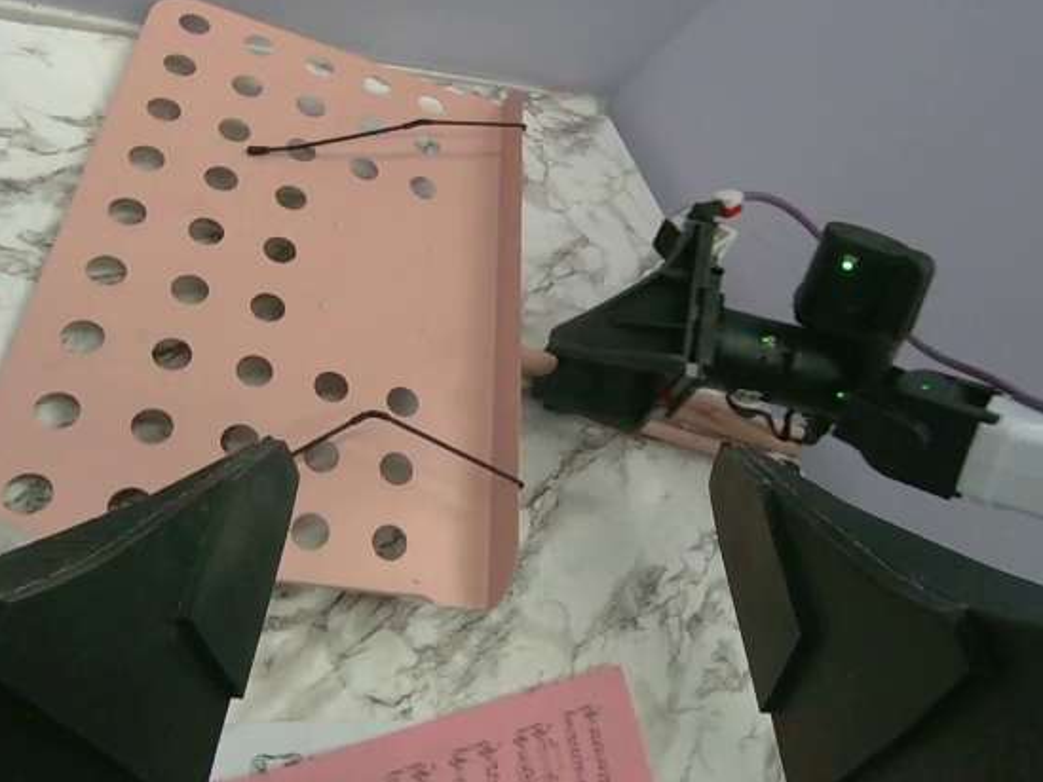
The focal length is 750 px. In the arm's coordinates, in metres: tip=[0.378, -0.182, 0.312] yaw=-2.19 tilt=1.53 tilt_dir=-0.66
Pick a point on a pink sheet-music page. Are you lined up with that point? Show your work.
Pink sheet-music page: pixel (555, 748)
Spot straight below the gripper: (113, 712)
Offset right in the image ≈ 0.262 m
Offset up in the image ≈ 0.012 m, after correcting for the viewing angle (in raw pixels, the point is below the landing spot)
Image right, in the arm's axes = (cos(yaw), sin(yaw)) = (cos(-2.19), sin(-2.19)) = (-0.580, -0.814)
Image up, in the arm's axes = (-sin(yaw), cos(yaw)) = (0.814, -0.580)
Move = offset right × image right + offset up × image up = 0.262 × (-0.580, -0.814) + 0.012 × (0.814, -0.580) = (-0.142, -0.220) m
Target = tip + move = (0.378, -0.182) + (-0.142, -0.220) = (0.236, -0.402) m
Distance to move = √((-0.142)² + (-0.220)²) = 0.262 m
Lined up (within 0.02 m)? 0.262 ≥ 0.02, so no
